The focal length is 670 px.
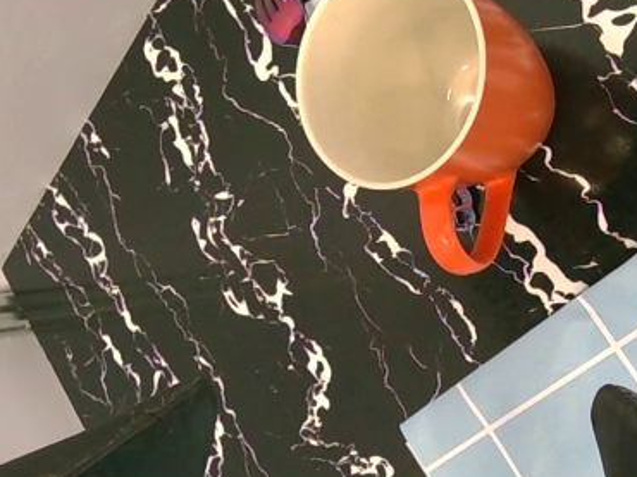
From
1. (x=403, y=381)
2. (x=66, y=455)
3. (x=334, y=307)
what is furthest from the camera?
(x=334, y=307)

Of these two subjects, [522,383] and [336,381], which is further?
[336,381]

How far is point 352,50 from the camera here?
285 mm

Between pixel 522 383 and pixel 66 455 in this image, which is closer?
pixel 66 455

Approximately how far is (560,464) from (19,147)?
17.12 inches

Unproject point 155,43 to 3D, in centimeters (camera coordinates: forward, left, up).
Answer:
(48.6, 10.7, 12.9)

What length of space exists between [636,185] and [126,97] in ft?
1.180

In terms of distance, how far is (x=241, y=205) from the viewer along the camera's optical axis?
1.452 ft

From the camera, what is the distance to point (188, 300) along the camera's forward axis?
1.574 feet

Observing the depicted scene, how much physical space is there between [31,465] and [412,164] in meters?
0.219

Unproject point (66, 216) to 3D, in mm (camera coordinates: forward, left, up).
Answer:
(565, 197, 16)

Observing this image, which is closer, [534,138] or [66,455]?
[66,455]

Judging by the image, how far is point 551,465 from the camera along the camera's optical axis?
31.3 centimetres

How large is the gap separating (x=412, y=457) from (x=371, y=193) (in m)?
0.150

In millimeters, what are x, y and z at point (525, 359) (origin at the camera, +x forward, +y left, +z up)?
(321, -103, -60)

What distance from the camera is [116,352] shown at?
1.756 ft

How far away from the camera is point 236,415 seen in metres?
0.455

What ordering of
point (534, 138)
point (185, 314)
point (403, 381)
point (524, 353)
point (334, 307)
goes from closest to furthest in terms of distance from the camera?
point (534, 138), point (524, 353), point (403, 381), point (334, 307), point (185, 314)

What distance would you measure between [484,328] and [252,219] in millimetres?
171

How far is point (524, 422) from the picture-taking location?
0.321 metres

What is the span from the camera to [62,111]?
1.707 ft

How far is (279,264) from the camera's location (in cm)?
42.4

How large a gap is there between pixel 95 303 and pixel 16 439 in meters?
0.154
